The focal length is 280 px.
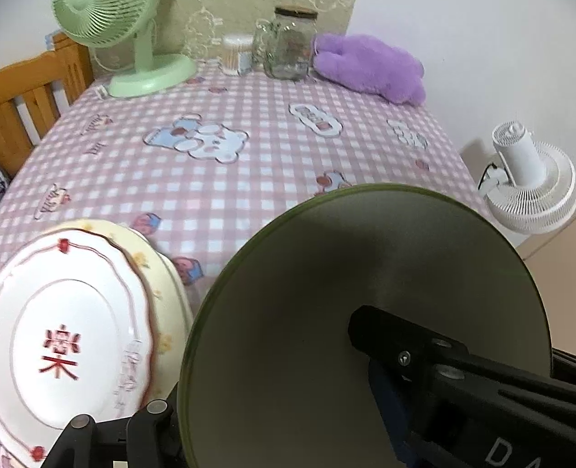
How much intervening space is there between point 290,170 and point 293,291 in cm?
22.8

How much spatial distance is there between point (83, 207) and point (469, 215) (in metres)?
0.322

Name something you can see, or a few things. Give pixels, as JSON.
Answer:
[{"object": "white plate", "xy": [58, 330]}]

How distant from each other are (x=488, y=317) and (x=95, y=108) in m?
0.547

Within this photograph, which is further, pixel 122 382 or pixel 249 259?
pixel 122 382

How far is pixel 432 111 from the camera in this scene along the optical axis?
0.588 metres

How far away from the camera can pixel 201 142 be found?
316 mm

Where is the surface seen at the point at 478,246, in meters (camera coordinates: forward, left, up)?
(0.087, -0.071, -0.002)

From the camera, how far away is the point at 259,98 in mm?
398

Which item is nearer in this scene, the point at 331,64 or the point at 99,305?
the point at 99,305

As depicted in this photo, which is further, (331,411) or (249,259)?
(331,411)

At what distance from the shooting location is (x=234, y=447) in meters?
0.064

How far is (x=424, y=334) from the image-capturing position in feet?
0.260

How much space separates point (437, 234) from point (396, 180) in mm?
258

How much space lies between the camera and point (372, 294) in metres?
0.112

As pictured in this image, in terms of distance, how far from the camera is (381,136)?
384mm

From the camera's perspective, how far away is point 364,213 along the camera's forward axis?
0.297 ft

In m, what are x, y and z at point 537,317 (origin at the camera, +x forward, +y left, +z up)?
(0.072, -0.096, -0.027)
